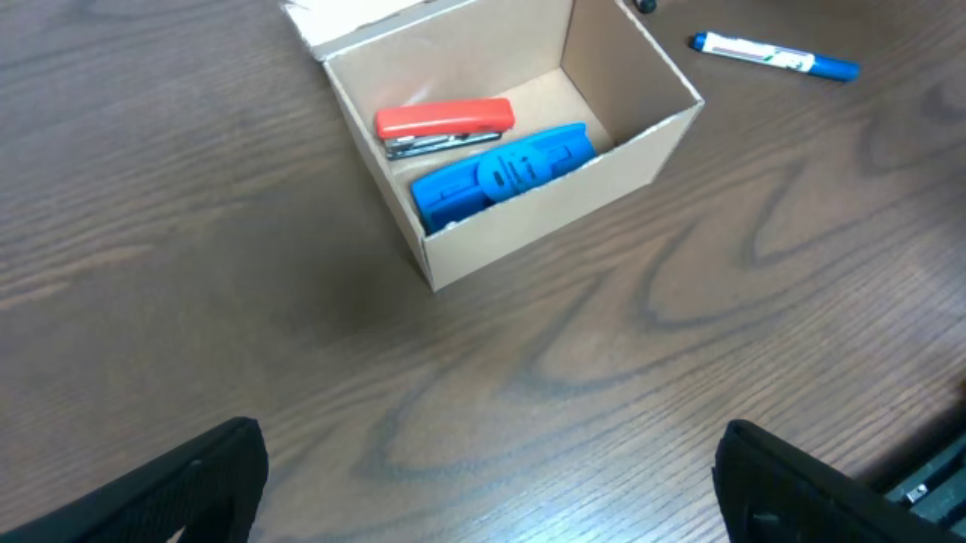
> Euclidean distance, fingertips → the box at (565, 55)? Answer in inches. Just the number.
15.0
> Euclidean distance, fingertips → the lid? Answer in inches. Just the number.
16.4
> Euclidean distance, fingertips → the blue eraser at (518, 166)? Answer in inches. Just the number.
11.1
